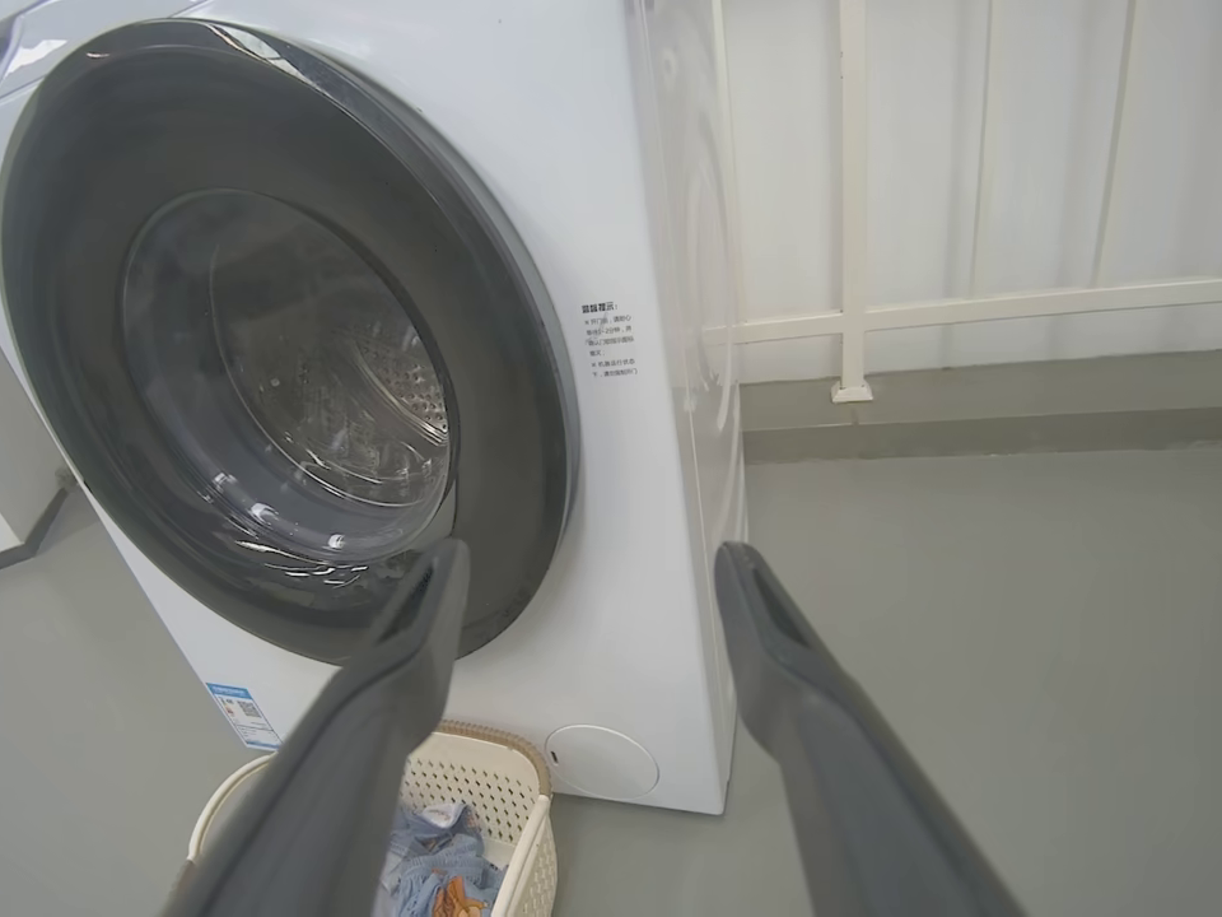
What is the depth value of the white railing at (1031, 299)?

108.8 cm.

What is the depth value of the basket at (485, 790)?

60.9 cm.

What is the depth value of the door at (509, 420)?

39.3 cm.

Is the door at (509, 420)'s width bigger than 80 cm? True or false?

False.

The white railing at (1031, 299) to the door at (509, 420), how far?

114.3 cm.

